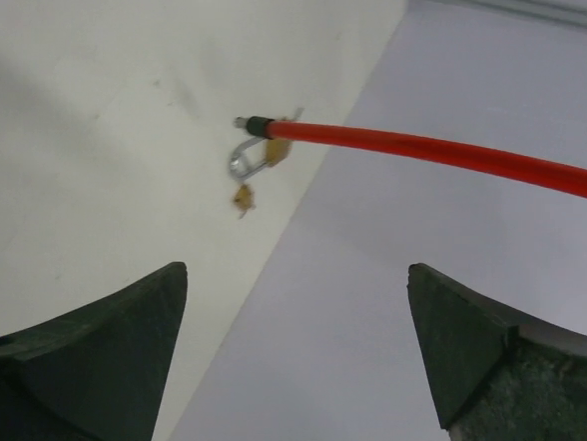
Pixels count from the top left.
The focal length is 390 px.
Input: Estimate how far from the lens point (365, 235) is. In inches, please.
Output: 26.9 in
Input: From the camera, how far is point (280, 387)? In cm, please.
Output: 62.9 cm
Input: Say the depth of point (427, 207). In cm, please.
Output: 67.5 cm
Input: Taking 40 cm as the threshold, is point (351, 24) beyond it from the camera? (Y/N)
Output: Y
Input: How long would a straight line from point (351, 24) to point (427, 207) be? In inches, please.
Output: 12.8 in
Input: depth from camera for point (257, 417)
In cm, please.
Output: 62.1 cm
